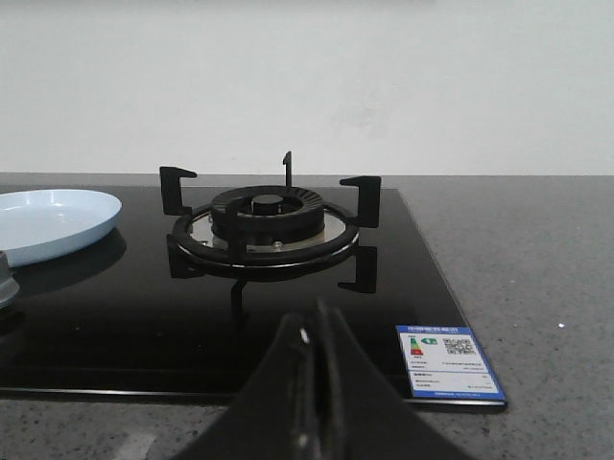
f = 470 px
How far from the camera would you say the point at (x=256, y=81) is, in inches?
Around 27.1in.
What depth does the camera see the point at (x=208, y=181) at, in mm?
690mm from the camera.
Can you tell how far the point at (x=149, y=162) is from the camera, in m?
It's roughly 0.739m from the lens.
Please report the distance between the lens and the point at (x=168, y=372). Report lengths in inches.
That's 10.4in.
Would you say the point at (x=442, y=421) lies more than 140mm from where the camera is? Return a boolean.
True
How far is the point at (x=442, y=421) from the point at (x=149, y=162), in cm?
Approximately 62.2cm.
